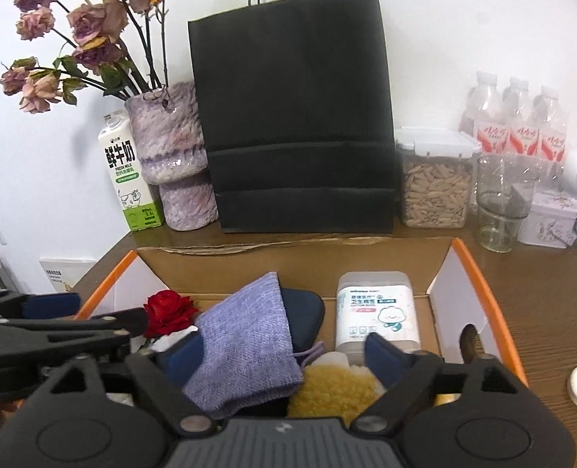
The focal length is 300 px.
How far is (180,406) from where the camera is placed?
0.187 ft

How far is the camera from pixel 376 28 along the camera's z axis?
26.3cm

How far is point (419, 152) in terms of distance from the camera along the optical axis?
0.326 m

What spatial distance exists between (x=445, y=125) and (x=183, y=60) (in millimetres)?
440

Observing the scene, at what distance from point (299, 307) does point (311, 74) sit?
0.264 meters

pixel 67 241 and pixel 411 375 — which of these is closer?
pixel 411 375

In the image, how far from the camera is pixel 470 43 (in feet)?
1.046

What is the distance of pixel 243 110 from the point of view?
0.363m

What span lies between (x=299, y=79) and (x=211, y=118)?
13.0cm

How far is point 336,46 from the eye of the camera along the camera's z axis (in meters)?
0.293

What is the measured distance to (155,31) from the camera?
1.234 ft

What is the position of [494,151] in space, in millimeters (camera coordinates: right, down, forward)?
(287, -124, 336)

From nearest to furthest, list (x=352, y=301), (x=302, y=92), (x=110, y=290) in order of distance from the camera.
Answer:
(x=352, y=301), (x=110, y=290), (x=302, y=92)

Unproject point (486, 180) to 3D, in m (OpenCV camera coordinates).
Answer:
(0.258, -0.077, 0.326)

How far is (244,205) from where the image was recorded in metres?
0.426

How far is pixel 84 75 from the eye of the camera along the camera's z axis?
1.168 ft

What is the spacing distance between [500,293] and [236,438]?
319 millimetres

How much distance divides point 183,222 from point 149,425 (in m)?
0.454

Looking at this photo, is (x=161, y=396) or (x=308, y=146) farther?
(x=308, y=146)

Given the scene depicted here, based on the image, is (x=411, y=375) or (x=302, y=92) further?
(x=302, y=92)

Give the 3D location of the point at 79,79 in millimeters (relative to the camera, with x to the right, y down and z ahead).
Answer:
(-320, -253, 334)

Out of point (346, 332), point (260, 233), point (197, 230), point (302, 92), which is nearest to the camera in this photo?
point (346, 332)

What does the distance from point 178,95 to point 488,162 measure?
0.434 meters
